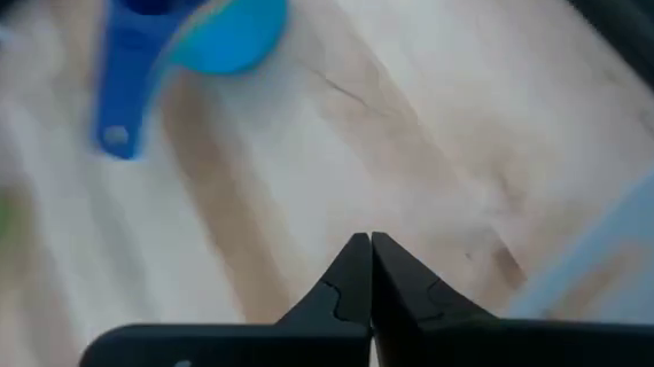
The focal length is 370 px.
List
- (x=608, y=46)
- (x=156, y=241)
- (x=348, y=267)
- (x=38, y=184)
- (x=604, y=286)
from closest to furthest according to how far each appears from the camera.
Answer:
(x=348, y=267) < (x=604, y=286) < (x=608, y=46) < (x=156, y=241) < (x=38, y=184)

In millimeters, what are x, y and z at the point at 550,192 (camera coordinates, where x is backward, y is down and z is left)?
(-173, 4, -105)

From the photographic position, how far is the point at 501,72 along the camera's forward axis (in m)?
0.189

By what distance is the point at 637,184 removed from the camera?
0.163m

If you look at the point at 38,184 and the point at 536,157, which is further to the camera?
the point at 38,184

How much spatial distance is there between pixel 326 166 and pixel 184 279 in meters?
0.100

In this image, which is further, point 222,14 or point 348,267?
point 222,14

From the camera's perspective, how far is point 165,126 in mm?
229

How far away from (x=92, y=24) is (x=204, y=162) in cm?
14.3

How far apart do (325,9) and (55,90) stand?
193mm

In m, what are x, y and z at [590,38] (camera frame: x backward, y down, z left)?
(-0.183, -0.072, -0.130)

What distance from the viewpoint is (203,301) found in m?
0.200

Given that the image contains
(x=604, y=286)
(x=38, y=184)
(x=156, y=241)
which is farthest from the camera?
(x=38, y=184)

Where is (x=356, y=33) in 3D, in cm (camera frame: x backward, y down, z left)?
(-21.3, -8.5, -1.7)

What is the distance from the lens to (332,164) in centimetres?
20.0

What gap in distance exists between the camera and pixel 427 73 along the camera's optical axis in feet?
0.651

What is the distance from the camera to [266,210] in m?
0.203

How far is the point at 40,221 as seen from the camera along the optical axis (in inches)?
9.27

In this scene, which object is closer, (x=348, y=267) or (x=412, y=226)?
(x=348, y=267)

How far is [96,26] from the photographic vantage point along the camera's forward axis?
0.259 m

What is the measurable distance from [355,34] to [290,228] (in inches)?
4.54

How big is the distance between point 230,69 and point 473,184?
0.149 metres

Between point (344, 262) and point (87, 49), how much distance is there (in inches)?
10.45
